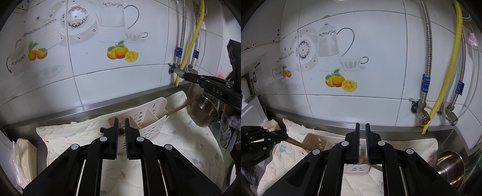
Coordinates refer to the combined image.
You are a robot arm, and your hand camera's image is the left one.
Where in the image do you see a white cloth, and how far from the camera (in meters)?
(72, 135), 0.281 meters

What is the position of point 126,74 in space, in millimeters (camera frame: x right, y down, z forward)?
(18, -74, 298)

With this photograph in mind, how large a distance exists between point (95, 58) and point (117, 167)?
0.33 meters

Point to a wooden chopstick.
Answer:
(183, 106)

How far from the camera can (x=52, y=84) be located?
8.34 inches

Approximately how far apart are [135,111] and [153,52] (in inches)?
8.36

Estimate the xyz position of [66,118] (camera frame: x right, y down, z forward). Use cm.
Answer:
(-18.2, 7.0, 26.1)

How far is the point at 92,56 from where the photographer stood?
22.1 centimetres

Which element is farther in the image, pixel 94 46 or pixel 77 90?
pixel 77 90

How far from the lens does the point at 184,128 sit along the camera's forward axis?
0.34m

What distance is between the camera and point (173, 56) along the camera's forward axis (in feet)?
1.07

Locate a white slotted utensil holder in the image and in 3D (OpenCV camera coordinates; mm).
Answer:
(148,120), at (88, 76, 287)

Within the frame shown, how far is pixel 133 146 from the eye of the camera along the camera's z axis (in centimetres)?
7.4

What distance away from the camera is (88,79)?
0.26 m

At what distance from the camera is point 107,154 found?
0.216 feet

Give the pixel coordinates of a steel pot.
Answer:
(203, 112)

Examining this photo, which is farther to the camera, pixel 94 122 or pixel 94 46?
pixel 94 122

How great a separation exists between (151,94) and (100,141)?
333 mm

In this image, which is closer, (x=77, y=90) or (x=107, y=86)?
(x=77, y=90)

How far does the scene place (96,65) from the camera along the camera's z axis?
0.24 m

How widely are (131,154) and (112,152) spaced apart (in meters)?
0.02
